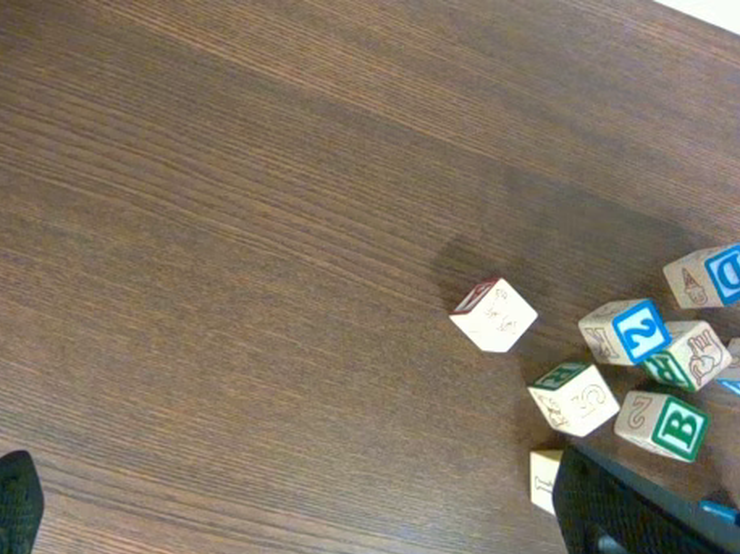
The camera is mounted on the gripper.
Q: In this image, how far are the gripper's fingertips from the block seen at (491, 315) (mm)? Leave out the unit.
A: 226
